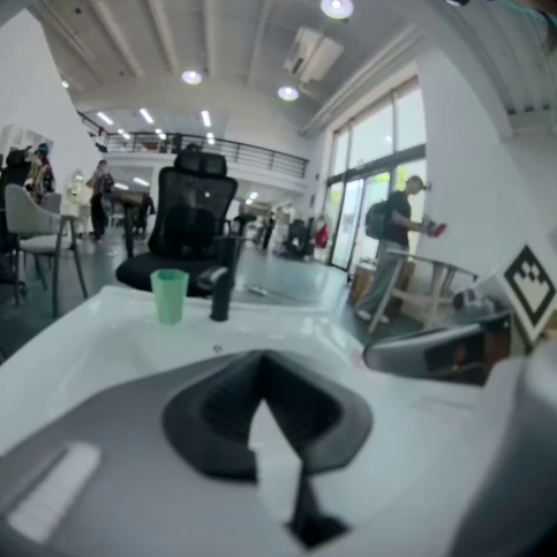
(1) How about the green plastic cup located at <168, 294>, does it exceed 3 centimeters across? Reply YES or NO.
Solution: YES
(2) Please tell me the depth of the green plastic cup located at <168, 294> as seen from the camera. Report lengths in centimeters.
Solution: It's roughly 28.9 centimeters from the lens.
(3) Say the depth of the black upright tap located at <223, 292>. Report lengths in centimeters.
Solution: I'd say 34.0 centimeters.
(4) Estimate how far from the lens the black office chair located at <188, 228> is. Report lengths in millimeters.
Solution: Roughly 989 millimeters.
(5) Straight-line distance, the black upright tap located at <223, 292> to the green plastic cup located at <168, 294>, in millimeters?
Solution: Estimated: 103 millimeters.
